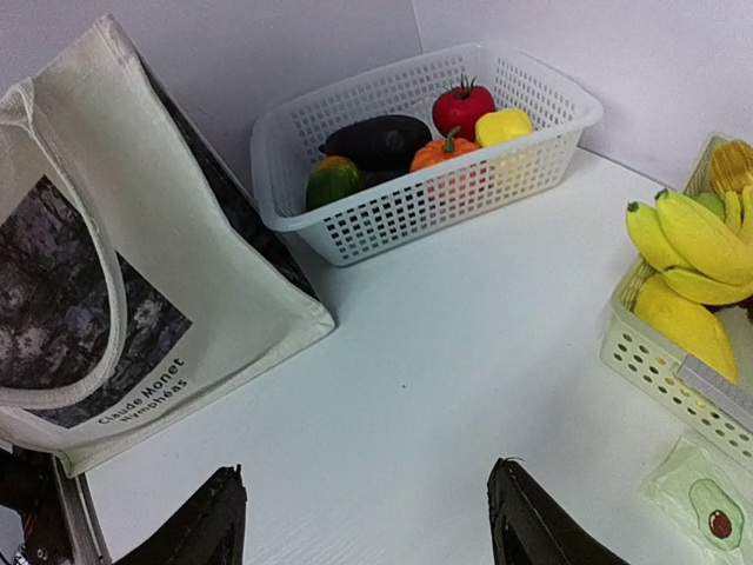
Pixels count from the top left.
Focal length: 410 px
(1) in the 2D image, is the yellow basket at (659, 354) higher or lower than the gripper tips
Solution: In the 2D image, the yellow basket at (659, 354) appears higher than the gripper tips.
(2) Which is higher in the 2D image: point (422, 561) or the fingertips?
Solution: The fingertips are higher in the 2D image.
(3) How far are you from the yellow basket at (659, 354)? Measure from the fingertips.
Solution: The yellow basket at (659, 354) is located 8.8 in from the end effector's fingertips.
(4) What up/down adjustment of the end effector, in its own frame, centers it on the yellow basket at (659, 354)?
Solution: For the arm to point straight at the yellow basket at (659, 354), its up/down shift in the gripper's own frame is 1.9 in down.
